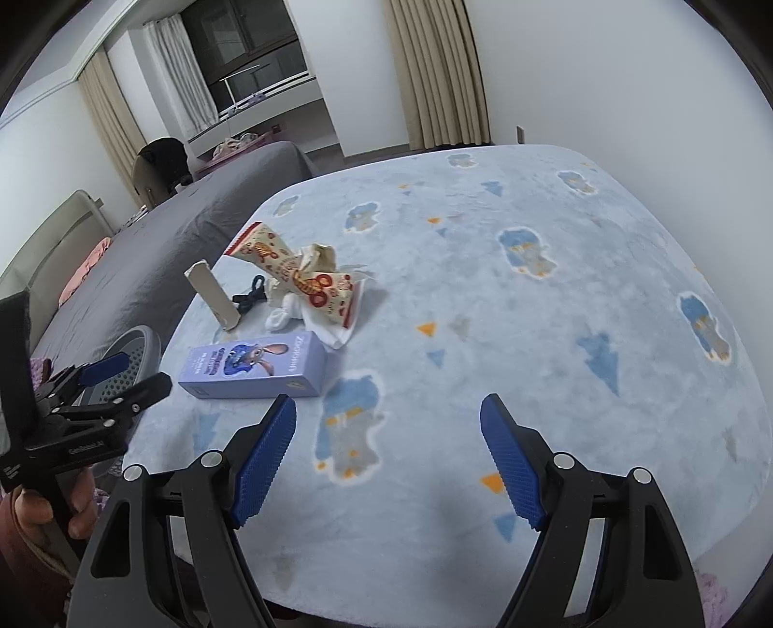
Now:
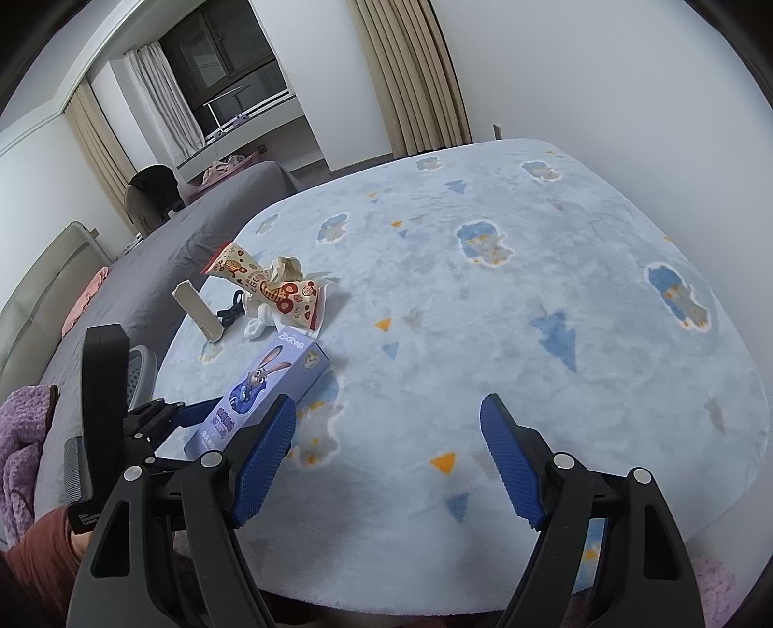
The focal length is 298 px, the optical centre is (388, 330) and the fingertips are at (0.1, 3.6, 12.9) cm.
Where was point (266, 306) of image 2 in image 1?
[294, 297]
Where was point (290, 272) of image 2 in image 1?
[322, 262]
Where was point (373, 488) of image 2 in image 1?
[418, 506]
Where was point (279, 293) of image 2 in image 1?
[313, 285]
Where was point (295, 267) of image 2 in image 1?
[329, 257]
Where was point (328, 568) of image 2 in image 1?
[366, 588]
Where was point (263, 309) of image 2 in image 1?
[290, 300]
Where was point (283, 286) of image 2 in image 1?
[317, 277]
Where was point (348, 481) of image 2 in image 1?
[391, 498]
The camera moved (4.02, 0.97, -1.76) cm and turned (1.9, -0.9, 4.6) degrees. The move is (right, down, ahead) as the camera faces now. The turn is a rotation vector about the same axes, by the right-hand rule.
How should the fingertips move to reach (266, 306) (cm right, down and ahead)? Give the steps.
In image 1: (294, 297)
Lens distortion: too large to triangulate
Depth: about 29.3 cm
Right of the camera: about -12.8 cm
Down from the camera: about -2.4 cm
Offset = (right, down, depth) - fingertips = (-12.8, -2.4, 29.3) - (0.1, 3.6, 12.9) = (-12.9, -6.0, 16.4) cm
Between the fingers? no
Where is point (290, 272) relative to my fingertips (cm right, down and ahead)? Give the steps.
In image 1: (322, 262)
Lens distortion: too large to triangulate
Depth: about 29.5 cm
Right of the camera: about -10.2 cm
Down from the camera: about -6.0 cm
Offset = (right, down, depth) - fingertips = (-10.2, -6.0, 29.5) - (0.1, 3.6, 12.9) = (-10.3, -9.6, 16.6) cm
Between the fingers? no
